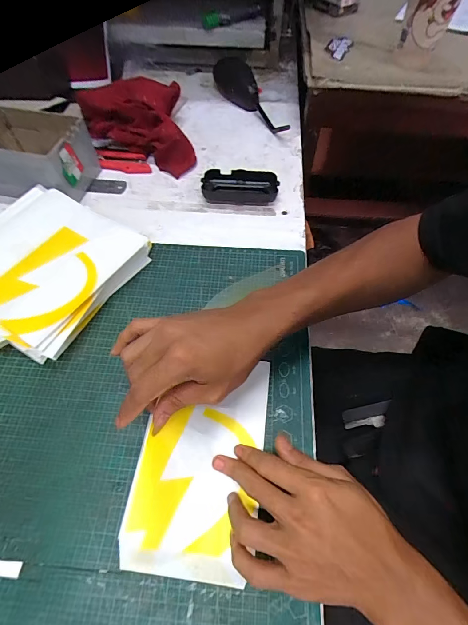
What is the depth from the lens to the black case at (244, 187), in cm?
50.2
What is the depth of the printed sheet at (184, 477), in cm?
29.9
